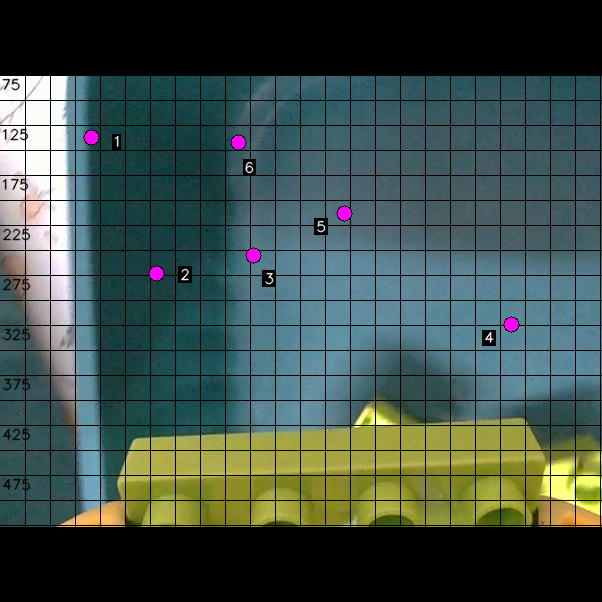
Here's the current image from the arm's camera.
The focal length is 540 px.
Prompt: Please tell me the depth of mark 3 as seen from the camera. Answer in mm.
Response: Roughly 176 mm.

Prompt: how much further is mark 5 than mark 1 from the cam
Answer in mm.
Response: My estimate is 48 mm.

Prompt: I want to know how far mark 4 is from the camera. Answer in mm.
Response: Its depth is about 155 mm.

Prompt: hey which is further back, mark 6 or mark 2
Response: Mark 6 sits farther back.

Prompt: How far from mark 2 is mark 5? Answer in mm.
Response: It's about 61 mm.

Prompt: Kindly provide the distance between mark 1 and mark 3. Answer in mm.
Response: 66 mm

